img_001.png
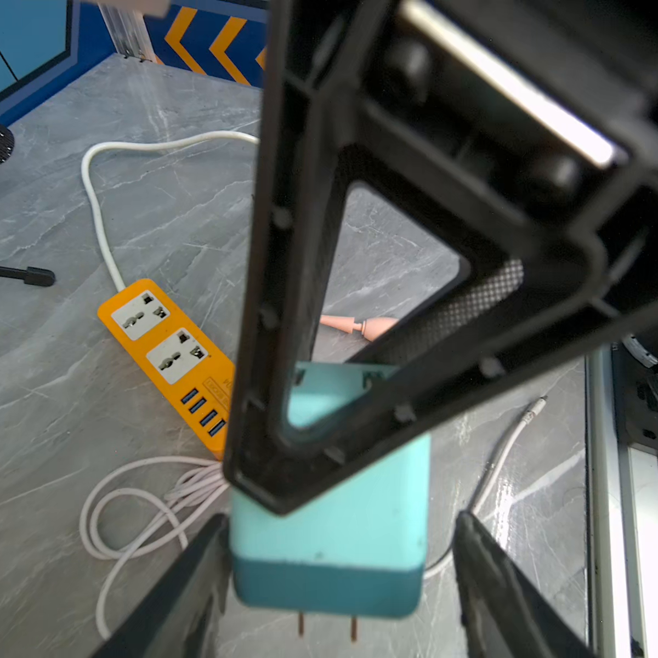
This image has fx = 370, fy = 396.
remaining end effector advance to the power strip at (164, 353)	0.177 m
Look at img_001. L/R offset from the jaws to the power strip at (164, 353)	left by 0.135 m
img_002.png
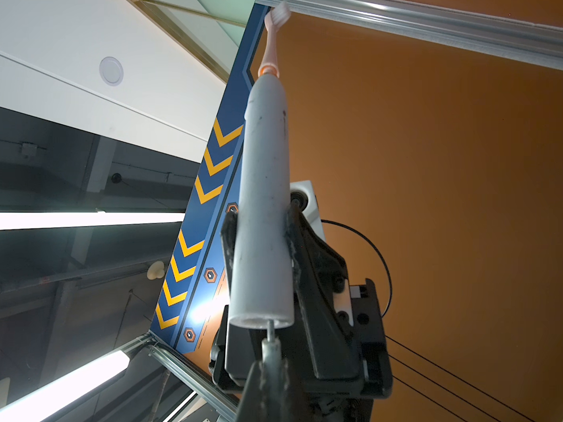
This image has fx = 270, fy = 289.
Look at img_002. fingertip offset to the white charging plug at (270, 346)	left by 0.002 m, up by 0.009 m, forward by 0.004 m
